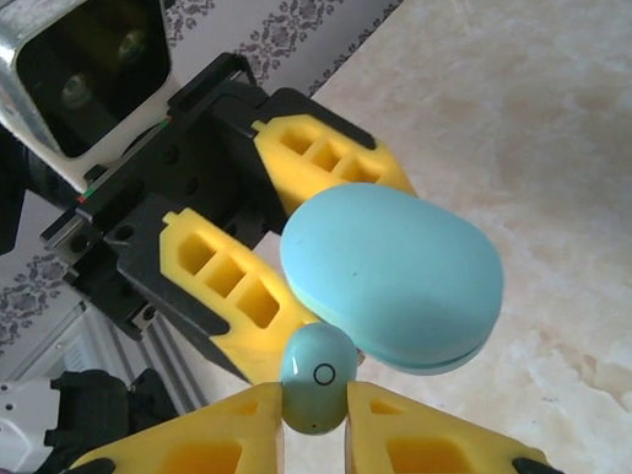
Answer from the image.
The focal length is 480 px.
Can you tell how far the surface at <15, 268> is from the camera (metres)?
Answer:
Looks like 0.664 m.
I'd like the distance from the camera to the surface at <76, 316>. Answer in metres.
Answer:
I'd estimate 0.731 m.
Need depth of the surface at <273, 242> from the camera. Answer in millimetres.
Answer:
Close to 614 mm.
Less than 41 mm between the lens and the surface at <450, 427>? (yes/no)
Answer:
No.
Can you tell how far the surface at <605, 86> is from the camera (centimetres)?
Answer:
Its depth is about 47.8 cm.
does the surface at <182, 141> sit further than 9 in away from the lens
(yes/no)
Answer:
No.
